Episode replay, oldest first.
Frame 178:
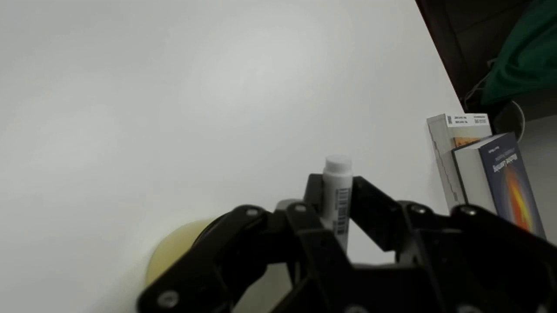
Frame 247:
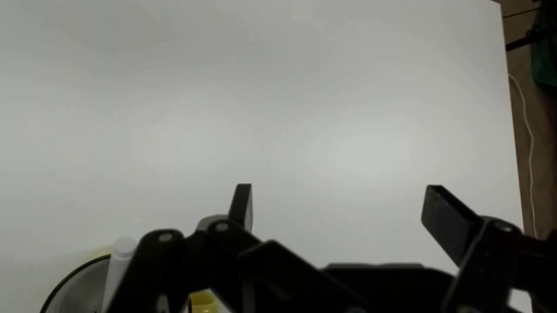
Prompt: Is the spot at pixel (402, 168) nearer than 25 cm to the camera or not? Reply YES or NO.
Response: NO

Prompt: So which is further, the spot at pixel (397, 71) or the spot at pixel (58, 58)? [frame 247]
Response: The spot at pixel (397, 71)

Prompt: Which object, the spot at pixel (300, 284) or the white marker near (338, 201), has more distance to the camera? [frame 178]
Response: The white marker near (338, 201)

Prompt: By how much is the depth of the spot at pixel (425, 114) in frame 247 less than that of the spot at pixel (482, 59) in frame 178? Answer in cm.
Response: 179.8 cm

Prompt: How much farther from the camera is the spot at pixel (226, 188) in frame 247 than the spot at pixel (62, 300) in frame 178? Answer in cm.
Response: 13.5 cm

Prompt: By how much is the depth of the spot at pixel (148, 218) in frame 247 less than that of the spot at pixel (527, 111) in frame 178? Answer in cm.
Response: 201.6 cm

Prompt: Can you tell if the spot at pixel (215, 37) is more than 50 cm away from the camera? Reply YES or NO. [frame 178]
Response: NO

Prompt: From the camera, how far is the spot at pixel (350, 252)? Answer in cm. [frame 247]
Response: 41.3 cm

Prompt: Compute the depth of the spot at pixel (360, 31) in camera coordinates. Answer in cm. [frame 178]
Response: 50.9 cm

